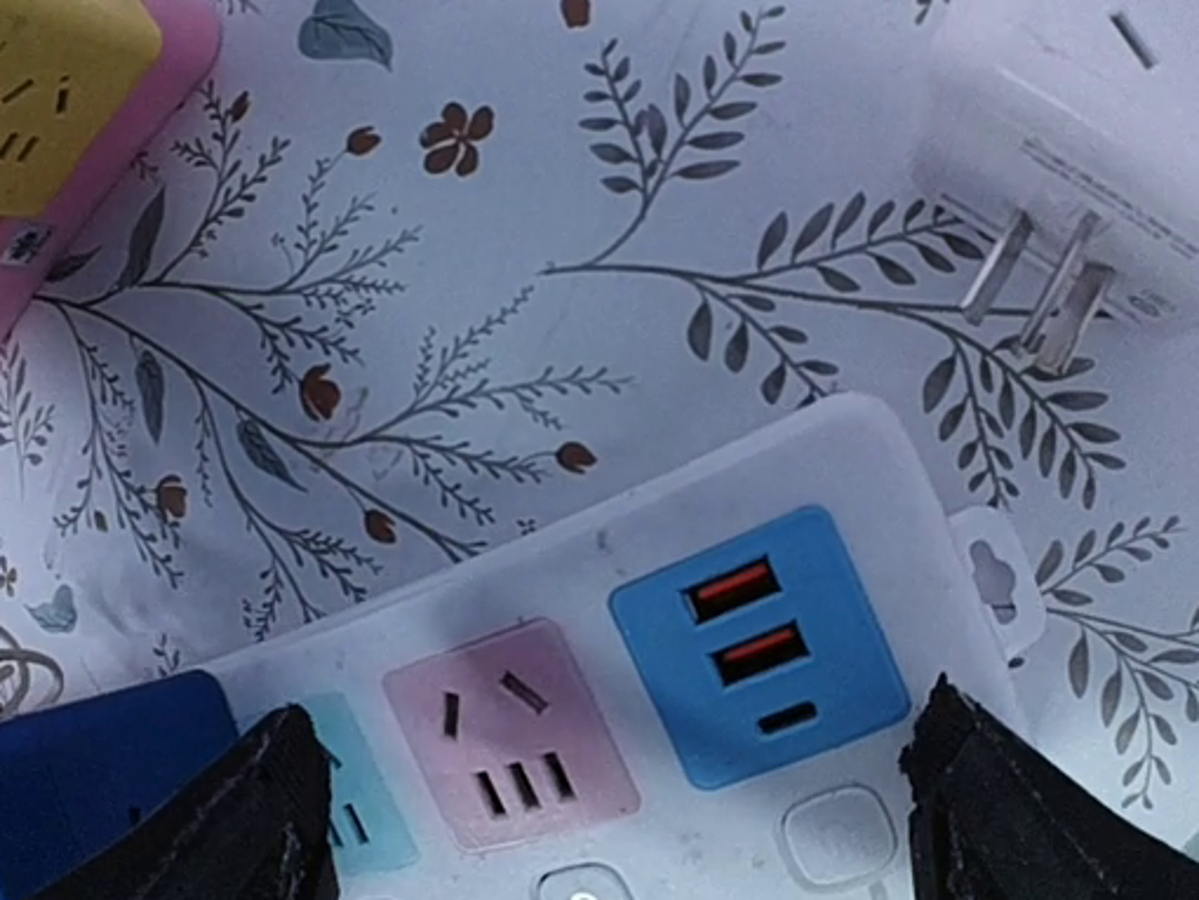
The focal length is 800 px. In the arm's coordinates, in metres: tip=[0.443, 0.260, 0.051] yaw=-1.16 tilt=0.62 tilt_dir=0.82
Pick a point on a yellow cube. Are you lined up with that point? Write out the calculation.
Yellow cube: at (5, 36)
Going straight down, the gripper lands at: (643, 721)
Gap right in the picture ≈ -0.106 m
Gap up in the picture ≈ 0.114 m
Picture right, in the arm's axes = (cos(yaw), sin(yaw)) = (cos(-1.16), sin(-1.16)) = (0.399, -0.917)
Picture up, in the arm's axes = (-sin(yaw), cos(yaw)) = (0.917, 0.399)
Move = gap right * picture right + gap up * picture up = -0.106 * (0.399, -0.917) + 0.114 * (0.917, 0.399) = (0.062, 0.143) m
New position = tip + move = (0.443, 0.260) + (0.062, 0.143) = (0.505, 0.403) m
Distance to move = sqrt(0.062^2 + 0.143^2) = 0.156 m
Lined up (within 0.02 m)? 0.156 >= 0.02, so no
